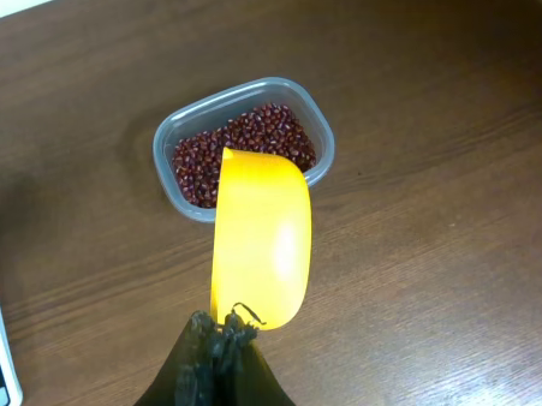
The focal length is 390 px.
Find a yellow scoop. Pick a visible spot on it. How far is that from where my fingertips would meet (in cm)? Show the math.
Where the fingertips would meet: at (219, 332), depth ~ 9.5 cm
Yellow scoop: at (262, 248), depth ~ 10.2 cm
Forward = object depth - fingertip depth = 10.2 - 9.5 = 0.7 cm
Right of the fingertips ~ 1.1 cm
Down from the fingertips ~ -1.9 cm
Distance = sqrt(forward**2 + right**2 + down**2) = sqrt(0.7**2 + 1.1**2 + (-1.9)**2) = 2.3 cm
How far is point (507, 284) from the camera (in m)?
0.38
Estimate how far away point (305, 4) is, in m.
0.52
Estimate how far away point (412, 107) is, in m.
0.45
